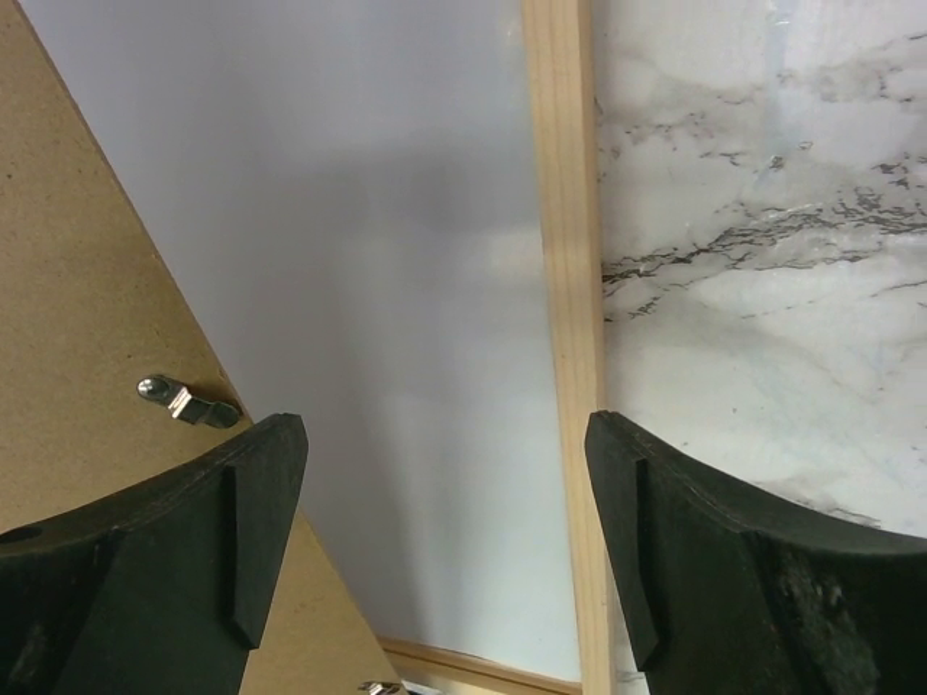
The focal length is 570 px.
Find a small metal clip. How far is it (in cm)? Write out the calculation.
Location: (160, 390)
Edges: (137, 383), (233, 425)
Size in the image = √((233 - 137)² + (425 - 383)²) = 105 px
Actual size ≈ 2.5 cm
Depth = focal length × actual size / size in the image = 570 × 2.5 / 105 = 13.6 cm
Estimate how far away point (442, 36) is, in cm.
17.5
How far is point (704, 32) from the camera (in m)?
0.152
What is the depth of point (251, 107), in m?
0.210
